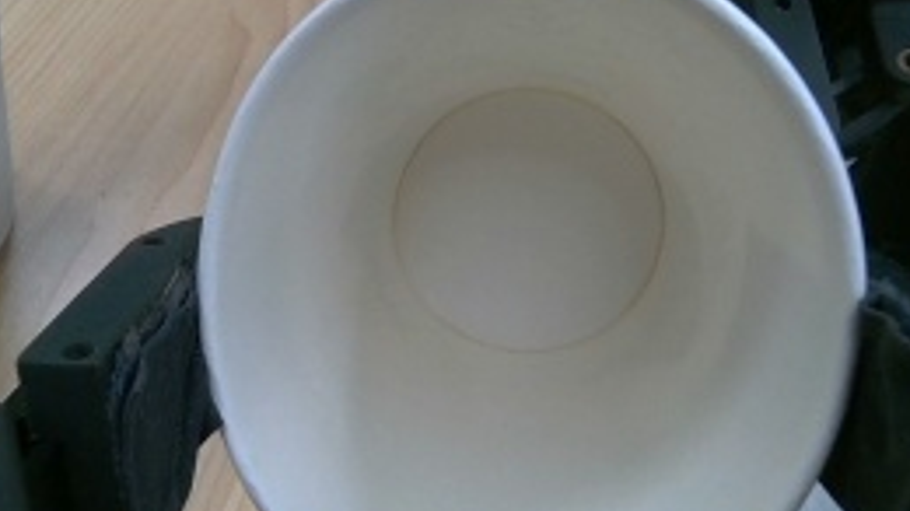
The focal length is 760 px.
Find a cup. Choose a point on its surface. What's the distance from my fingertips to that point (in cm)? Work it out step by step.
Where the fingertips would meet: pixel (477, 269), depth ≈ 11.2 cm
Cup: pixel (530, 260), depth ≈ 13.8 cm
Forward = object depth - fingertip depth = 13.8 - 11.2 = 2.6 cm
Right of the fingertips ≈ 1.2 cm
Down from the fingertips ≈ -0.1 cm
Straight-line distance = sqrt(forward^2 + right^2 + down^2) = sqrt(2.6^2 + 1.2^2 + (-0.1)^2) = 2.9 cm
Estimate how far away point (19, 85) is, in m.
0.280
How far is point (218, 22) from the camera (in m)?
0.338
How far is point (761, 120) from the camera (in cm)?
8.4
